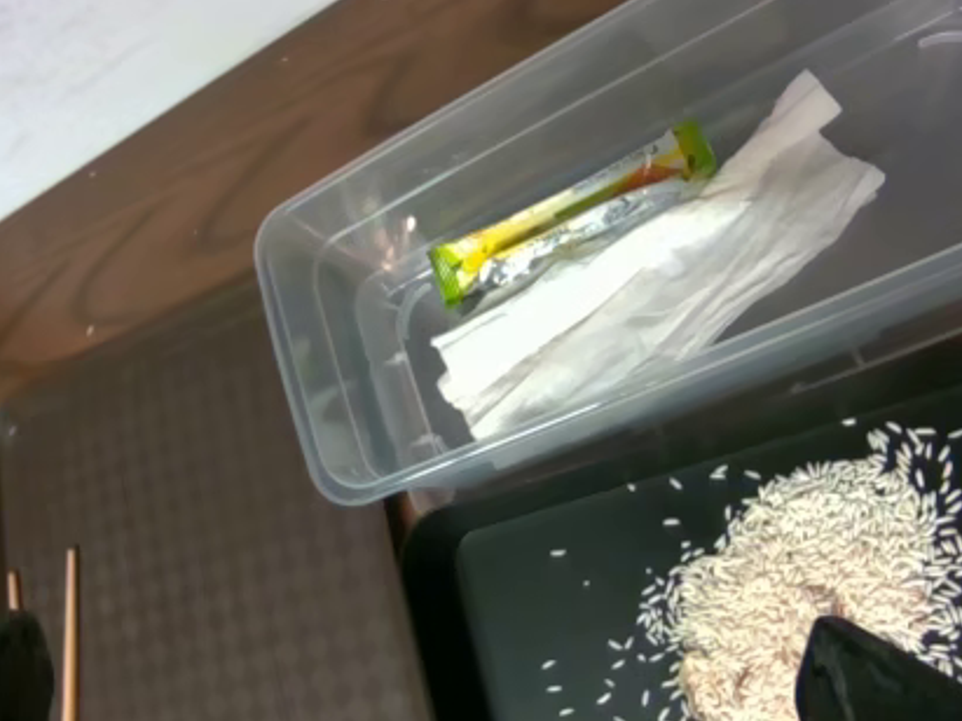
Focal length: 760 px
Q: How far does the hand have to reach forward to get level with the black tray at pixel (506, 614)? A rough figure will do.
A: 8 inches
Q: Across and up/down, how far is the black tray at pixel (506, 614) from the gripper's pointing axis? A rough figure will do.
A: Right 2 inches; down 7 inches
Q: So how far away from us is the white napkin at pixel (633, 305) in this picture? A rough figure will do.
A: 13 inches
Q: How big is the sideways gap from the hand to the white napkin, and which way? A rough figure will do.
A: Right 4 inches
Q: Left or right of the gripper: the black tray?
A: Right
